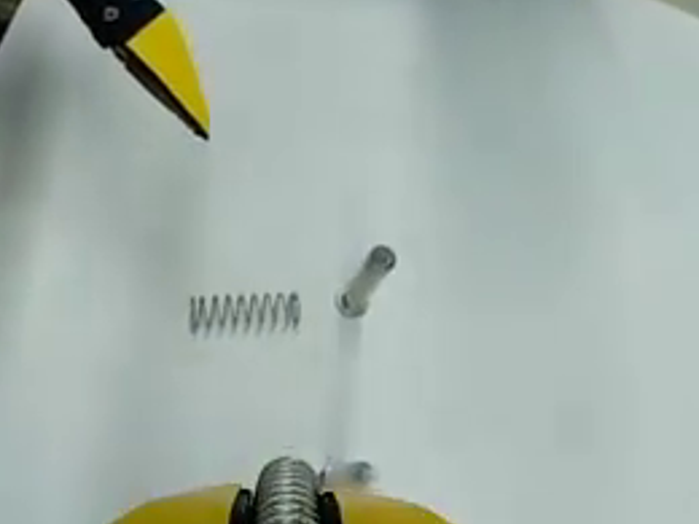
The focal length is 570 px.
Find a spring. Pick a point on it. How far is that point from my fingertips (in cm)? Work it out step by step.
Where the fingertips would meet: pixel (290, 505), depth: about 12.5 cm
Spring: pixel (248, 313), depth: about 27.6 cm
Forward = object depth - fingertip depth = 27.6 - 12.5 = 15.1 cm
Right of the fingertips: about -1.6 cm
Down from the fingertips: about -2.9 cm
Straight-line distance = sqrt(forward^2 + right^2 + down^2) = sqrt(15.1^2 + (-1.6)^2 + (-2.9)^2) = 15.5 cm
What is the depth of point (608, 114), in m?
0.36
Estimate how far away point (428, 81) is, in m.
0.35
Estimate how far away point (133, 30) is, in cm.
19.1
